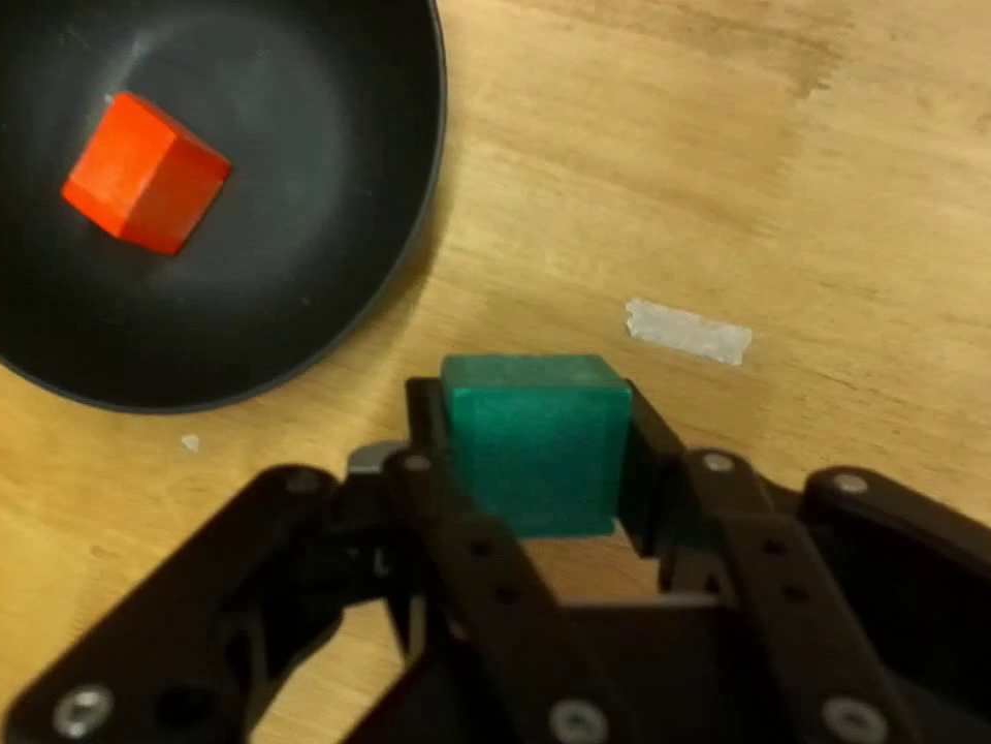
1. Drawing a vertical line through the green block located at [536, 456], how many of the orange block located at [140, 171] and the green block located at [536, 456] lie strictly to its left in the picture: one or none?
one
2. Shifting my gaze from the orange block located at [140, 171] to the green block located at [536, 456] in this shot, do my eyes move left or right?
right
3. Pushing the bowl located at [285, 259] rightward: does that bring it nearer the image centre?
yes
